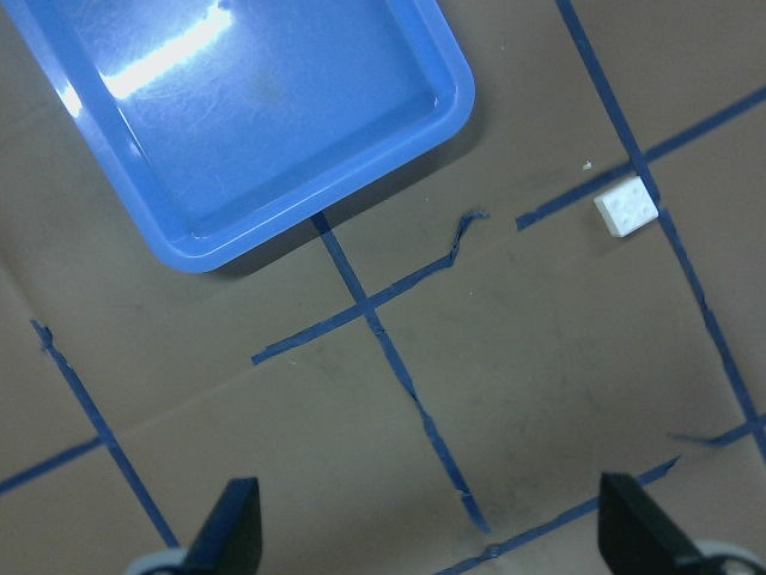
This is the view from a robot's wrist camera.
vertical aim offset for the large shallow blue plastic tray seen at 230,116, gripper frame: 15.7 cm up.
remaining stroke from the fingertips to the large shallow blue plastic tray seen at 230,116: 28.2 cm.
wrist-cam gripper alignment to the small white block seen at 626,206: 16.5 cm to the right, then 8.9 cm up.
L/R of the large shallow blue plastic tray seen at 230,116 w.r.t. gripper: Left.
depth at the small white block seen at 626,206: 41.0 cm.
